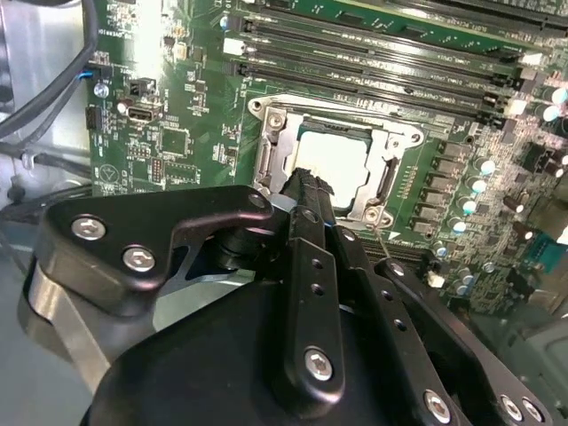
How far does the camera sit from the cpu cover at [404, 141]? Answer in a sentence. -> Measured from the camera, the cpu cover at [404, 141] is 202 millimeters away.
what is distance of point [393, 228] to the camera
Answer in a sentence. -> Point [393, 228] lies at roughly 232 millimeters from the camera.
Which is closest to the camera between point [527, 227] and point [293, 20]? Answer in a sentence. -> When point [527, 227] and point [293, 20] are compared by distance to the camera, the closer is point [293, 20].
